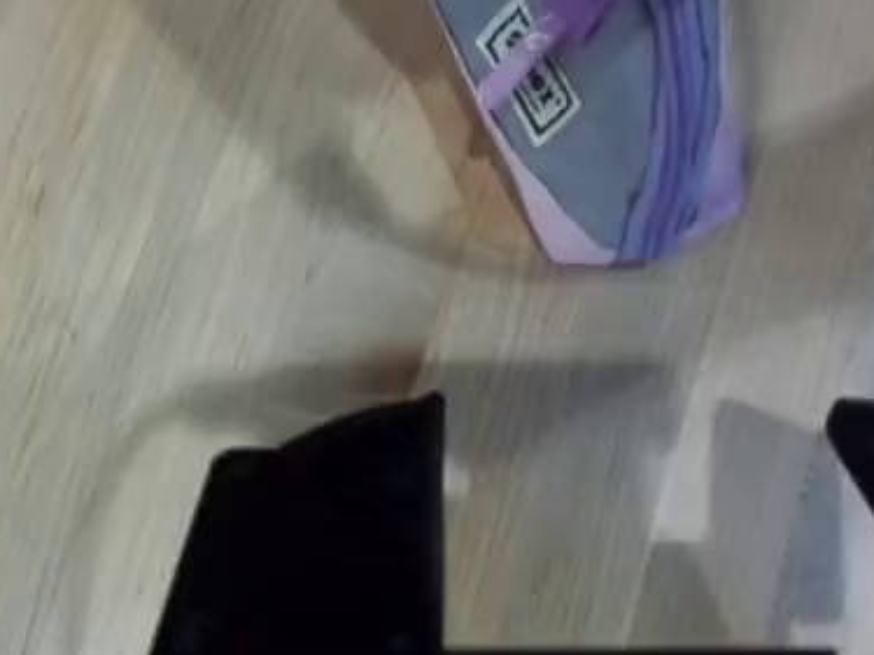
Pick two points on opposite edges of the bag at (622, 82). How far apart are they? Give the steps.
Physical size ≈ 7.5 cm
Edge pixels: (475, 100), (721, 70)
Size in pixels = √((721 − 475)² + (100 − 70)²) = 248 px
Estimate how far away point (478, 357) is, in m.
0.294
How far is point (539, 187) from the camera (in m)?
0.267
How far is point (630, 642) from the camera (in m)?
0.284
